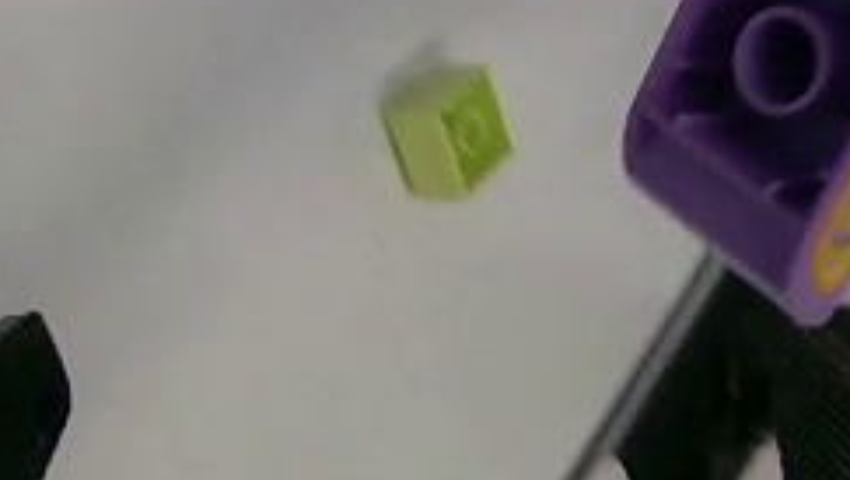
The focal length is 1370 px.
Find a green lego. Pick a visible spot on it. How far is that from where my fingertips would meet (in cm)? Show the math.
Where the fingertips would meet: pixel (409, 347), depth: about 14.9 cm
Green lego: pixel (452, 127), depth: about 42.1 cm
Ahead = object depth - fingertip depth = 42.1 - 14.9 = 27.2 cm
Right of the fingertips: about 0.2 cm
Down from the fingertips: about -3.5 cm
Total distance = sqrt(ahead^2 + right^2 + down^2) = sqrt(27.2^2 + 0.2^2 + (-3.5)^2) = 27.4 cm
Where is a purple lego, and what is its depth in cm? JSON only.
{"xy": [820, 54], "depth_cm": 15.6}
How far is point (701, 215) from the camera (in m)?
0.169
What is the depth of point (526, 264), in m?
0.488
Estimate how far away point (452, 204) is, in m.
0.453
